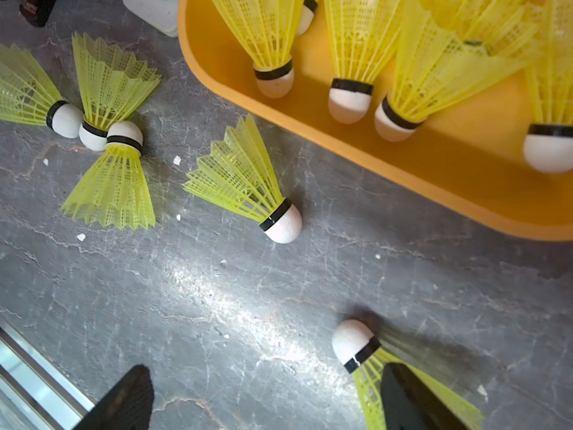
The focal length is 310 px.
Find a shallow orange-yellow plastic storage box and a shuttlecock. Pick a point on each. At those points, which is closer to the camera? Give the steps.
Shallow orange-yellow plastic storage box: at (460, 161), depth ≈ 19.2 cm
Shuttlecock: at (14, 93), depth ≈ 25.0 cm
Depths: 19.2 < 25.0
Answer: shallow orange-yellow plastic storage box
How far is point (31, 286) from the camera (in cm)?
29.6
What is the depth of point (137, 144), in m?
0.248
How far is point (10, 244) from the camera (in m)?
0.305
